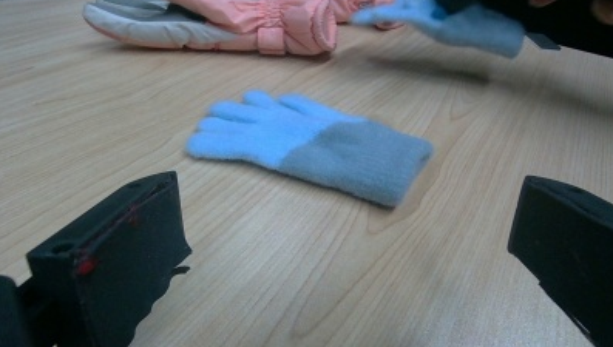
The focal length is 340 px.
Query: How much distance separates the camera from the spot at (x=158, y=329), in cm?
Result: 12.1
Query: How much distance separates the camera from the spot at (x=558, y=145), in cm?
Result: 22.2
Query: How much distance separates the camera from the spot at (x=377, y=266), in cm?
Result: 14.5
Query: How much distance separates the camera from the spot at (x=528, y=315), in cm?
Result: 13.1
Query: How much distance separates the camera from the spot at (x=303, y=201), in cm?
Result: 17.2
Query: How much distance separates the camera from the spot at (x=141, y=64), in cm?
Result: 27.5
